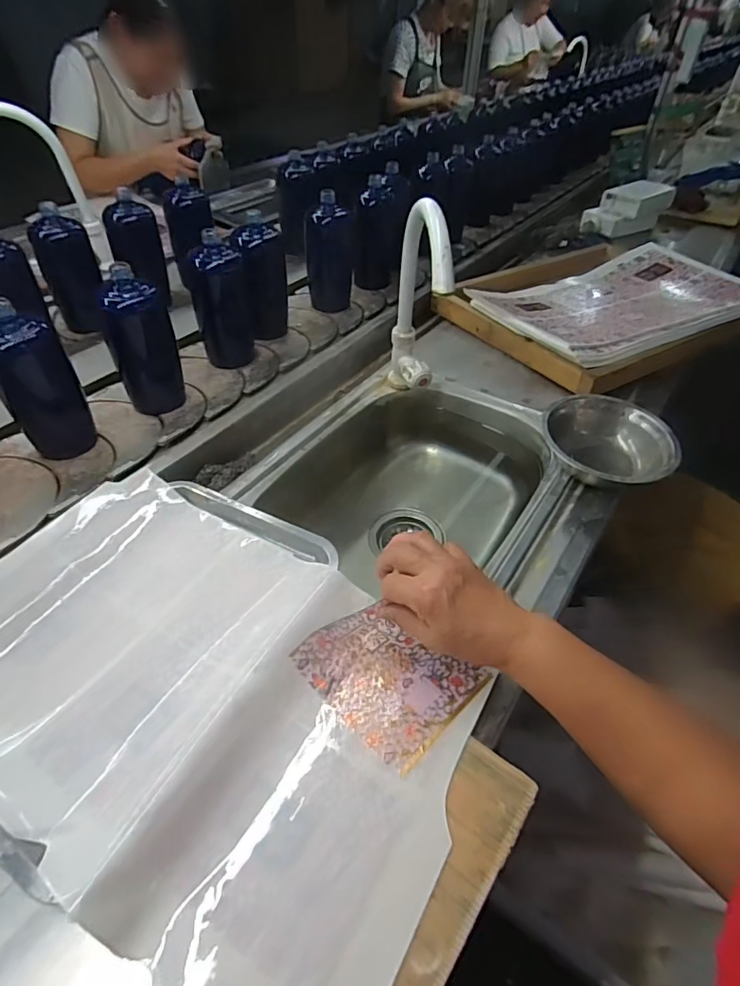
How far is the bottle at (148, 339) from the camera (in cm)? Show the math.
Opposite edges: (114, 263), (161, 416)
Actual size ≈ 21.2 cm
Apparent size = sqrt((161 - 114)^2 + (416 - 263)^2) = 160 px
Focal length ≈ 510 px
Depth = focal length * actual size / apparent size = 510 * 21.2 / 160 = 67.6 cm
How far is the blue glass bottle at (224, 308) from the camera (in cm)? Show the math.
Opposite edges: (207, 229), (232, 369)
Actual size ≈ 21.3 cm
Apparent size = sqrt((232 - 207)^2 + (369 - 229)^2) = 142 px
Depth = focal length * actual size / apparent size = 510 * 21.3 / 142 = 76.5 cm
